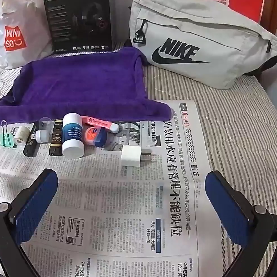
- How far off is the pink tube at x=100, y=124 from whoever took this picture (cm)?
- 30.9 centimeters.
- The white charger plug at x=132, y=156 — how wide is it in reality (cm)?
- 2.9 centimeters.
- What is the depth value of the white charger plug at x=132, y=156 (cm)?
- 25.0 centimeters.
